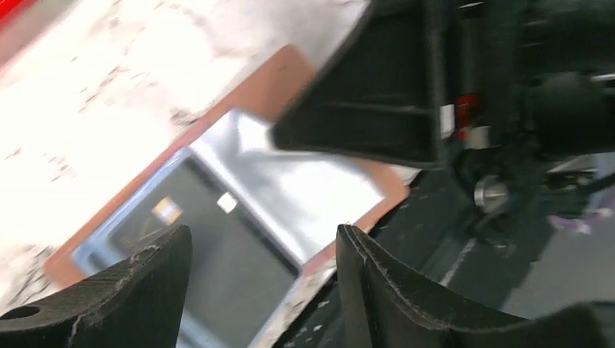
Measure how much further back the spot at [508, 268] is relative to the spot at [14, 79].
Approximately 5.8 inches
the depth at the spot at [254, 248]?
Approximately 8.8 inches
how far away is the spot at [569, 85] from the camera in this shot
Approximately 11.5 inches
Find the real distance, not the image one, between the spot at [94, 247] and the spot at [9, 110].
Approximately 2.7 inches
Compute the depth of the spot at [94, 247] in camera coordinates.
Approximately 7.3 inches
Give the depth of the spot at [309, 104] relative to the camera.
Approximately 7.1 inches
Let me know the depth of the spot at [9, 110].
Approximately 6.8 inches
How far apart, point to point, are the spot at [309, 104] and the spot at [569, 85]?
Approximately 8.4 inches
